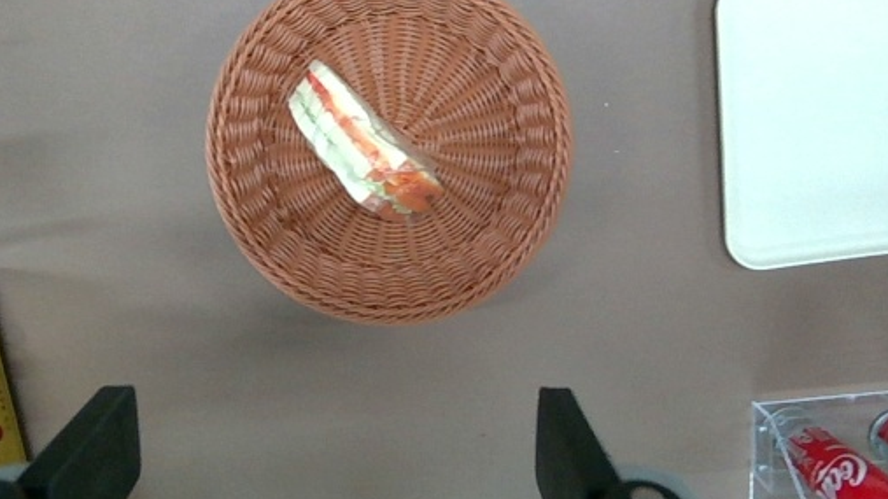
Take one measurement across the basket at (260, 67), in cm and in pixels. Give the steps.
True size ≈ 29.2 cm
Edge pixels: (205, 142), (571, 142)
Apparent size = 571 − 205 = 366 px
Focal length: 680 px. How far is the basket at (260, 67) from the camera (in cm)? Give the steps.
Distance from the camera = focal length × true size / apparent size = 680 × 29.2 / 366 = 54.3 cm
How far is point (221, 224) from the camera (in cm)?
61.0
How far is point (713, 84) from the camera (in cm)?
59.2
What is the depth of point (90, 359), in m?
0.629
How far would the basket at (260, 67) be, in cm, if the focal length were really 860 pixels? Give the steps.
Distance from the camera = focal length × true size / apparent size = 860 × 29.2 / 366 = 68.6 cm
